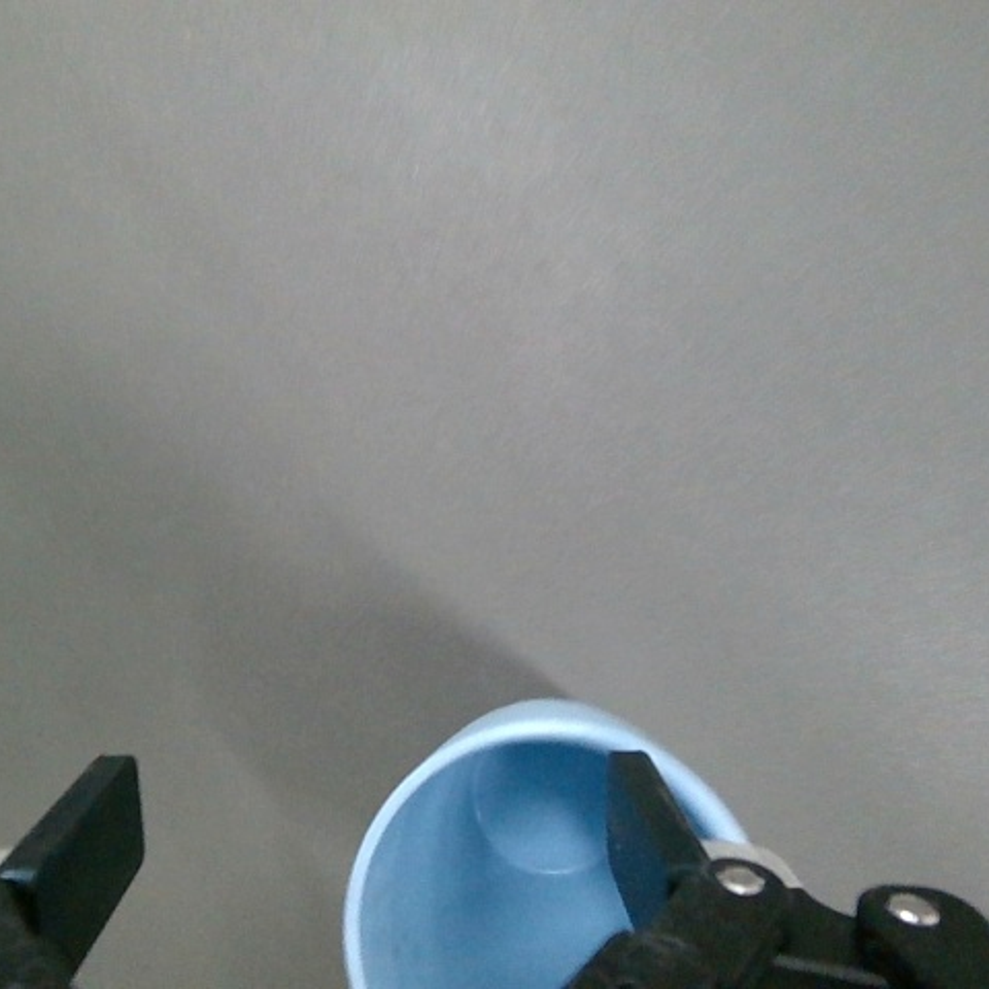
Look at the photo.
sideways offset the cup at pixel x=503, y=868 vs gripper
Answer in centimeters. No need to be exact. Format: JSON Positive means right.
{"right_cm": 3}
Along the gripper's pointing direction, would the cup at pixel x=503, y=868 lie beyond a 4 cm advance? Format: JSON
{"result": true}
Vertical offset of the cup at pixel x=503, y=868 w.r.t. gripper axis, tool frame. Answer in centimeters. No need to be exact. Format: JSON Use signs: + is down.
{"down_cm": 5}
